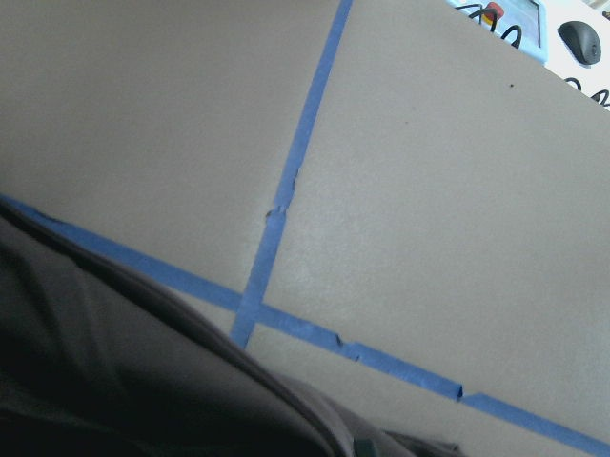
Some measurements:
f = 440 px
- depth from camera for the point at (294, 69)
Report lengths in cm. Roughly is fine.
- 31 cm
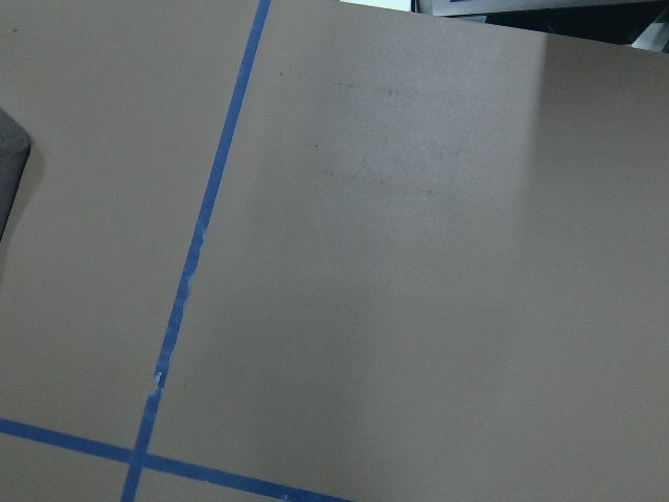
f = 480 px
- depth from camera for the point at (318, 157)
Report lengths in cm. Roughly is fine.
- 40 cm
